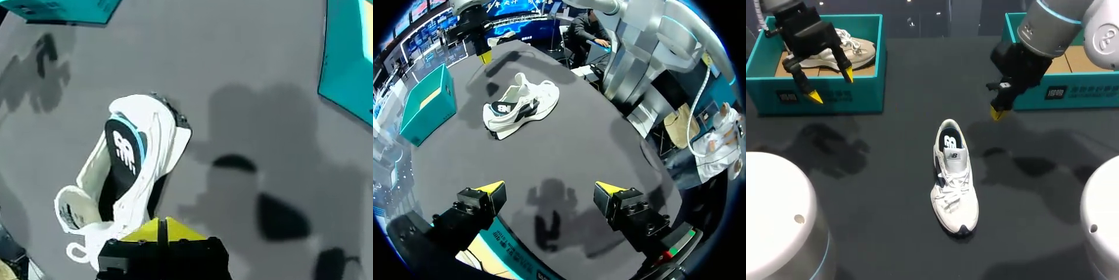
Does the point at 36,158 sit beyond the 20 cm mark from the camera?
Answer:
yes
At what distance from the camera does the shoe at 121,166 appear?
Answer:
26.4 cm
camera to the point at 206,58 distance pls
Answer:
31.1 cm
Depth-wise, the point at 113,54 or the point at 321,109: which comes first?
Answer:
the point at 321,109
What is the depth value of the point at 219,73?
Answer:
30.5 cm
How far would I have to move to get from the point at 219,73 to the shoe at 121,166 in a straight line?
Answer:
19.9 cm
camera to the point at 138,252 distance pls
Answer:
7.1 cm
